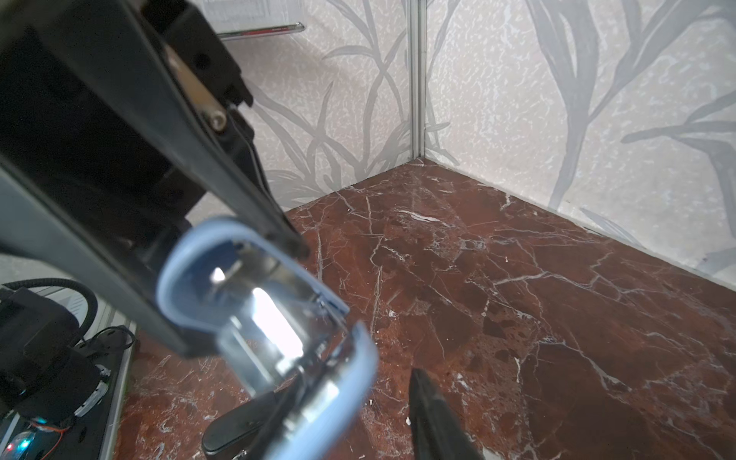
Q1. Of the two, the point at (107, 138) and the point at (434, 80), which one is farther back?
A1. The point at (434, 80).

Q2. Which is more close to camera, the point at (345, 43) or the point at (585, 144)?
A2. The point at (585, 144).

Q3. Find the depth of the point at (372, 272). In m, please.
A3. About 0.431 m.

